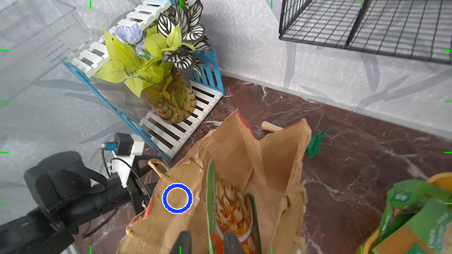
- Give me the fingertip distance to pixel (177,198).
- 6.1 inches
